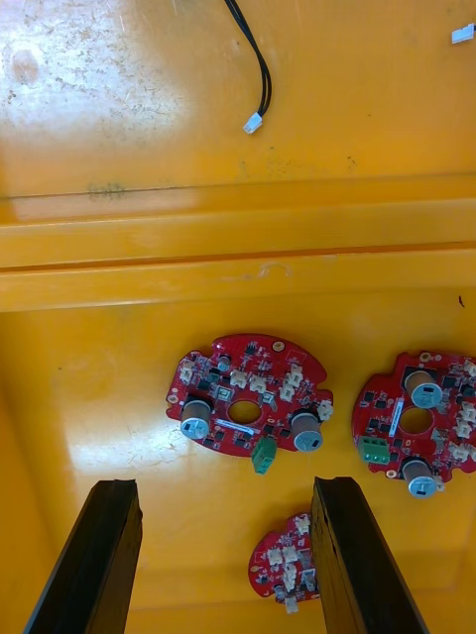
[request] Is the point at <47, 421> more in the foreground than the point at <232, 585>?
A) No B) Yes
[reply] B
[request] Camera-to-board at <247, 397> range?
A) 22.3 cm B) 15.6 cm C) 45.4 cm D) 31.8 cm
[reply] A
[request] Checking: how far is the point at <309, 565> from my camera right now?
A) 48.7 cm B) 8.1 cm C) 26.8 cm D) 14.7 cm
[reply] C
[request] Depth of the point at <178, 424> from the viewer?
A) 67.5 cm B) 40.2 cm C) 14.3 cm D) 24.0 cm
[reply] D
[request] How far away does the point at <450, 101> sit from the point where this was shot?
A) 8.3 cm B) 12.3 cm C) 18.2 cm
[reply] C
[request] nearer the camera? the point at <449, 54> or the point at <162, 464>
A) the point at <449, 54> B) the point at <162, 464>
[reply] A
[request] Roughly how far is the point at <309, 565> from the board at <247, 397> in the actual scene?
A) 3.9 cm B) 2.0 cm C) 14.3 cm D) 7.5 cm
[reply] C
